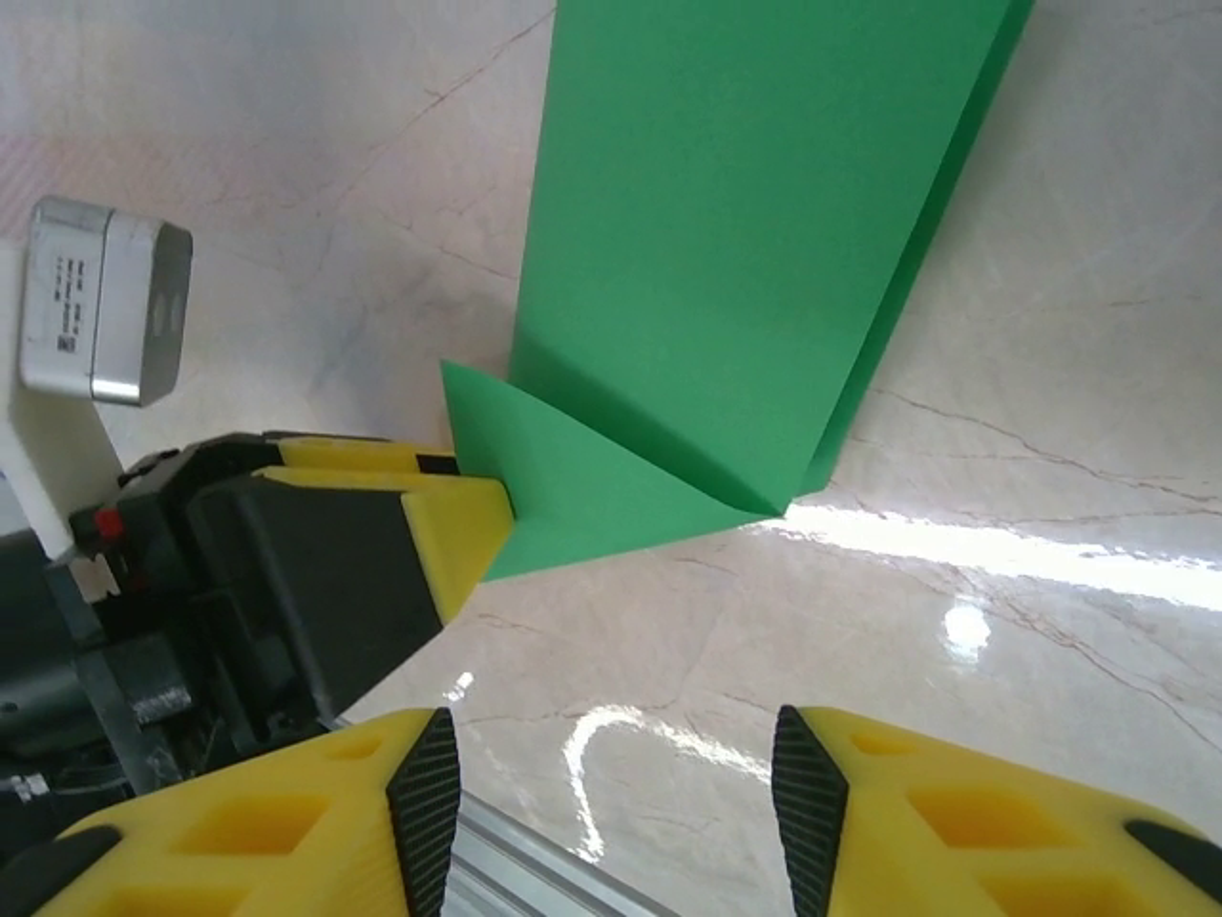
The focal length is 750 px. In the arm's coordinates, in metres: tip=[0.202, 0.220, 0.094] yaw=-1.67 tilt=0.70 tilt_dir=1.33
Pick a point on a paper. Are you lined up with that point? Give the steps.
Paper: at (749, 170)
Spot straight below the gripper: (881, 511)
Error right in the picture ≈ -0.034 m
Error up in the picture ≈ 0.066 m
Picture right, in the arm's axes = (cos(yaw), sin(yaw)) = (cos(-1.67), sin(-1.67)) = (-0.099, -0.995)
Picture up, in the arm's axes = (-sin(yaw), cos(yaw)) = (0.995, -0.099)
Move = error right · picture right + error up · picture up = -0.034 · (-0.099, -0.995) + 0.066 · (0.995, -0.099) = (0.069, 0.027) m
Target = tip + move = (0.202, 0.220) + (0.069, 0.027) = (0.271, 0.247) m
Distance to move = √(0.069² + 0.027²) = 0.074 m
Lined up (within 0.02 m)? 0.074 ≥ 0.02, so no
